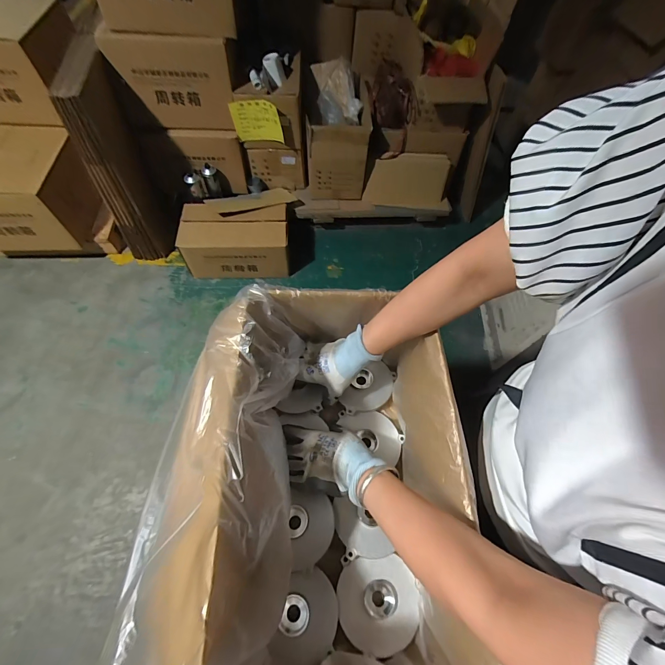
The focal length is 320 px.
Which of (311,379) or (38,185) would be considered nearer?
(311,379)

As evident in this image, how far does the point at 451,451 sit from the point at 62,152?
1581 mm

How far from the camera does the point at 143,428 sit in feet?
3.793

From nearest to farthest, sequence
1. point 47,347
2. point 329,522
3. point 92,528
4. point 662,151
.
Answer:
point 662,151 → point 329,522 → point 92,528 → point 47,347

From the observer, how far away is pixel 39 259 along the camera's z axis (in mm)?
1540

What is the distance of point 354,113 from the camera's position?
1.527 metres

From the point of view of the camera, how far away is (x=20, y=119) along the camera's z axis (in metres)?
1.351

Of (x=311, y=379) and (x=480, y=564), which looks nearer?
(x=480, y=564)

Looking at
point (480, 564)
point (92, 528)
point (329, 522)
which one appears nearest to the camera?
point (480, 564)

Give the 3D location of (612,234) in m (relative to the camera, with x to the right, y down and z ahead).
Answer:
(0.184, -0.064, 0.212)

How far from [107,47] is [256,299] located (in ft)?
4.235

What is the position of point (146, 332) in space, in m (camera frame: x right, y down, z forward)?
(-0.778, -0.001, 1.351)

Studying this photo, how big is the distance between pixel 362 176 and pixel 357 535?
1444mm

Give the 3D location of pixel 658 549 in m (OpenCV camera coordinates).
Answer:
(0.166, 0.110, 0.164)

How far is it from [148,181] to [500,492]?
1.628 meters

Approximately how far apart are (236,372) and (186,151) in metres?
1.413

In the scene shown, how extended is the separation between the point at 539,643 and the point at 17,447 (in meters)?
1.533

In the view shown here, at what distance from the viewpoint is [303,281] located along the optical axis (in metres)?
1.532

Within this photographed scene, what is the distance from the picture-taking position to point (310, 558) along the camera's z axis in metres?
0.440

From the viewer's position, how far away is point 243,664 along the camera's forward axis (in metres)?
0.278

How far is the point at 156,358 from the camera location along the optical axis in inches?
51.48

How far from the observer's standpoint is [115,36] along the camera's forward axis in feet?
3.484

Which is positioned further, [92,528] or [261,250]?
[261,250]
